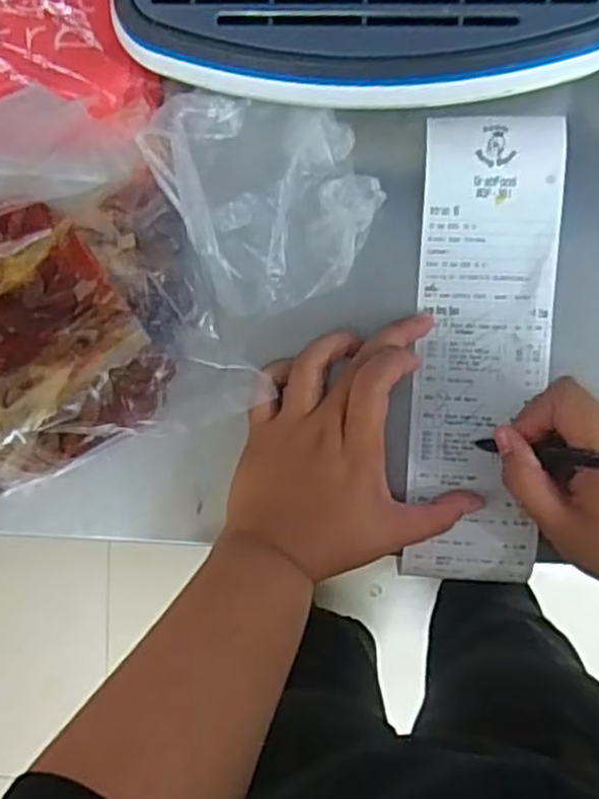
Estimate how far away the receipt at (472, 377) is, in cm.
44.7
